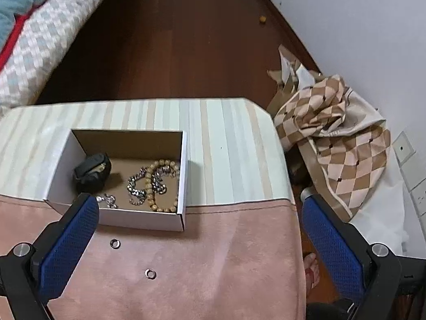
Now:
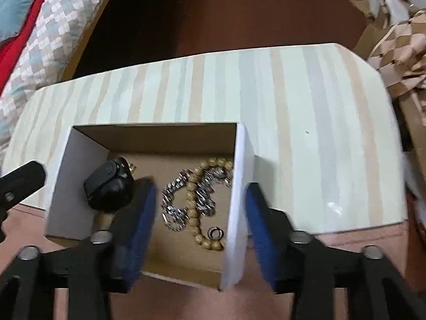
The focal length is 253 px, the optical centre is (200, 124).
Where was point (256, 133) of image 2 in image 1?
[189, 147]
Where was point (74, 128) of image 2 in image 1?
[71, 130]
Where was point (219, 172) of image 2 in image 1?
[166, 168]
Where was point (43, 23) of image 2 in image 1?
[20, 53]
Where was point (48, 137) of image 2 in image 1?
[28, 144]
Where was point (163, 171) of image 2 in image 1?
[126, 168]
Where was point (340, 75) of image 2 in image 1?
[243, 116]
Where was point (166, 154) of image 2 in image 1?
[130, 158]
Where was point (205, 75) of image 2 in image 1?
[156, 112]
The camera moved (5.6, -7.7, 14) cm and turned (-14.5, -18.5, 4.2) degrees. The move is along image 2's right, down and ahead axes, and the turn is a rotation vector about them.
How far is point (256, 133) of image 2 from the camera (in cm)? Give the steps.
Same point in image 1: (189, 147)
Lens distortion: small
Without the rotation = (189, 147) rotated by (14.5, 18.5, -4.2) degrees = (273, 79)
Parallax in y = 79 - 133 = -54 px
Pixels from centre = 79 - 124 = -45 px
Depth = (focal length * move down - pixels from centre * move ahead) / parallax = (253 * (-7.7) - (-45) * 14) / (-54) = (-1948.1 - (-630)) / (-54) = -1318.1 / (-54) = 24.4 cm
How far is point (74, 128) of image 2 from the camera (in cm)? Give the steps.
Same point in image 1: (71, 130)
Lens distortion: too large to triangulate
Estimated depth ≈ 24.3 cm
